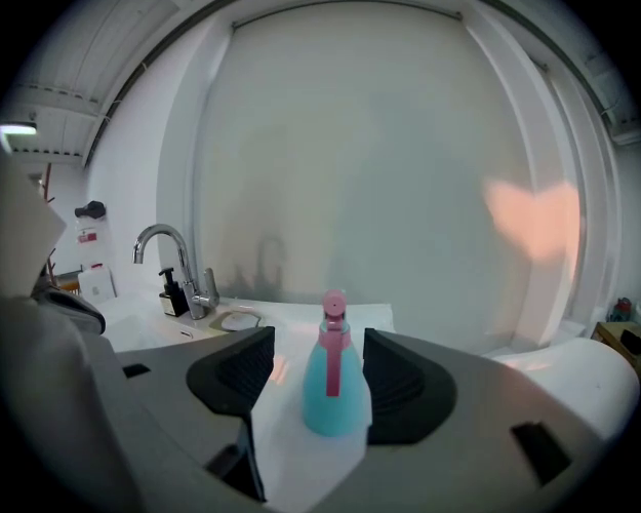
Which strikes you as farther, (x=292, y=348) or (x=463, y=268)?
(x=463, y=268)

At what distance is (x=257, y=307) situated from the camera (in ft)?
1.273

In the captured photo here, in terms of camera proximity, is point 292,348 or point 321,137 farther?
point 321,137

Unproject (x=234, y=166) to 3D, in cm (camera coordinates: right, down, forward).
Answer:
(-32.5, -33.8, 49.0)

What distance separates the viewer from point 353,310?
1.213ft

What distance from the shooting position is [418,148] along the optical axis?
39.7 centimetres

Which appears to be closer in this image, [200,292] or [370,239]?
[200,292]

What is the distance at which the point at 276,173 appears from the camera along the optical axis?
0.473 metres

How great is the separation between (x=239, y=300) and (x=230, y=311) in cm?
4.2

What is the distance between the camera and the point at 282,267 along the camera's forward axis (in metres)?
0.516

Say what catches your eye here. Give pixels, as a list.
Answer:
- spray bottle [335, 389]

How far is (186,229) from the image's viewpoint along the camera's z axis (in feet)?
1.786

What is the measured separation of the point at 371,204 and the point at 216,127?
72.7 cm

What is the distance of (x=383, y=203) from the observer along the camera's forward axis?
1.457 feet

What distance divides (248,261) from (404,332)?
62.5cm

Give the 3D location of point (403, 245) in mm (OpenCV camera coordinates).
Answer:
(262, -34, 454)

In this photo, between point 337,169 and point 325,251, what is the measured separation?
0.264 meters

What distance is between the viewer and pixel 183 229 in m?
0.531
